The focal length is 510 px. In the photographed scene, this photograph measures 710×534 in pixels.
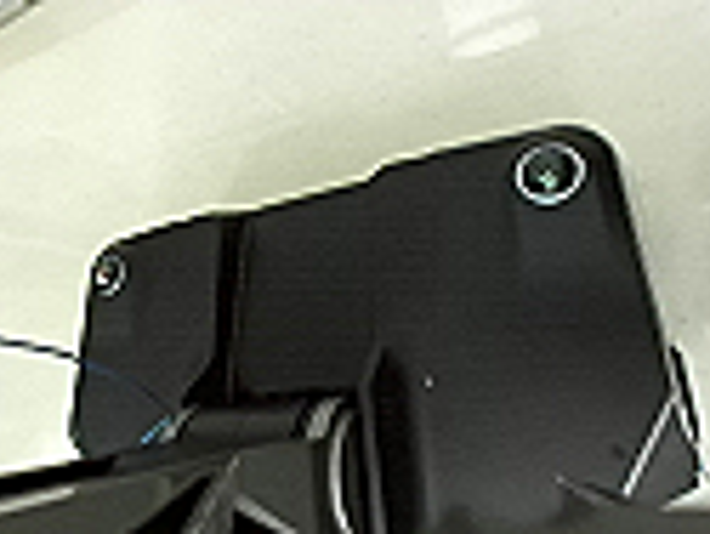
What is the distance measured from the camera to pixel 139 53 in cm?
103.8

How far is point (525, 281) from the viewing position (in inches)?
17.88

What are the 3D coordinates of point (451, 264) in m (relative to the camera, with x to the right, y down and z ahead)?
(0.088, -0.003, 0.478)

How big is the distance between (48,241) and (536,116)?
1.051 m

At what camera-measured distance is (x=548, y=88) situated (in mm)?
762

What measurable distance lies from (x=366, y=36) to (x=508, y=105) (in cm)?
28.8

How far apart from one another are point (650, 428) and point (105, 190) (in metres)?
1.073

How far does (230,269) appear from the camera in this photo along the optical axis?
61.3 centimetres

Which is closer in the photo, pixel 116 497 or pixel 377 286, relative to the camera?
pixel 116 497

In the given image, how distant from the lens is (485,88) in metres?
0.802

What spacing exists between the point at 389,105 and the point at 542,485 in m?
0.636

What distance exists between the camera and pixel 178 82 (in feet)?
3.472

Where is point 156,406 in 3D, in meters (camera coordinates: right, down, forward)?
(-0.231, 0.162, 0.582)

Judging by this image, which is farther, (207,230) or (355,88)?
(355,88)

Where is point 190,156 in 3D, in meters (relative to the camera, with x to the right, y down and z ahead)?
(-0.330, -0.223, 1.007)

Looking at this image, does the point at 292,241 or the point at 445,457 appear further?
the point at 292,241

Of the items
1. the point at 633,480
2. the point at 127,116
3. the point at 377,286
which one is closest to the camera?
the point at 633,480

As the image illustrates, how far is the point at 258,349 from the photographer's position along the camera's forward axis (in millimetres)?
581

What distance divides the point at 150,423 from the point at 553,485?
16.77 inches

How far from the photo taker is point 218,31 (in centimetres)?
103.0

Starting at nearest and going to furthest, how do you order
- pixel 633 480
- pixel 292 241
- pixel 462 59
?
1. pixel 633 480
2. pixel 292 241
3. pixel 462 59

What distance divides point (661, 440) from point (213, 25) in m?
1.019

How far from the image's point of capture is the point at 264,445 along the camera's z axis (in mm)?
387
